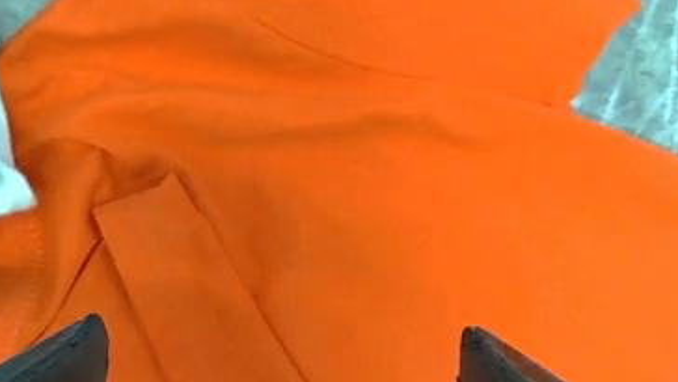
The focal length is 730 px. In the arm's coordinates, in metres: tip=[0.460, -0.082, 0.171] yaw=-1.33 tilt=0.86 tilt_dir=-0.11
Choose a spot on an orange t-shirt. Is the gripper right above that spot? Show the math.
Orange t-shirt: pixel (306, 151)
Spot straight below the gripper: (161, 269)
Error right in the image: about 0.062 m
Error up in the image: about 0.047 m
Image right, in the arm's axes = (cos(yaw), sin(yaw)) = (cos(-1.33), sin(-1.33)) = (0.238, -0.971)
Image up, in the arm's axes = (-sin(yaw), cos(yaw)) = (0.971, 0.238)
Move = error right * image right + error up * image up = 0.062 * (0.238, -0.971) + 0.047 * (0.971, 0.238) = (0.060, -0.049) m
New position = tip + move = (0.460, -0.082) + (0.060, -0.049) = (0.520, -0.131) m
Distance to move = sqrt(0.060^2 + (-0.049)^2) = 0.077 m
Lined up (within 0.02 m)? 0.077 >= 0.02, so no
